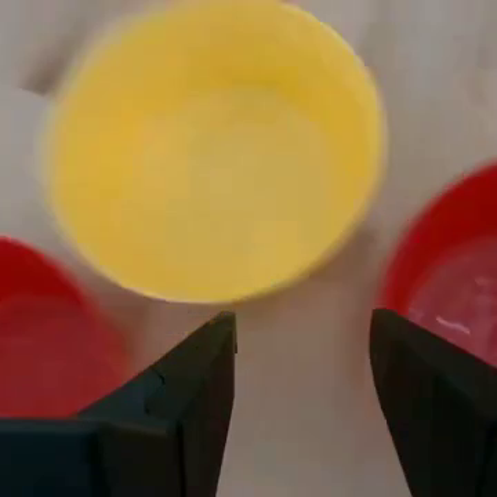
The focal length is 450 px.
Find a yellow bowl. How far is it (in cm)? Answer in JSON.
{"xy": [213, 145], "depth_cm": 19.9}
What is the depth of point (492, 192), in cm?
15.5
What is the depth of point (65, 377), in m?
0.18
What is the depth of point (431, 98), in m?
0.20
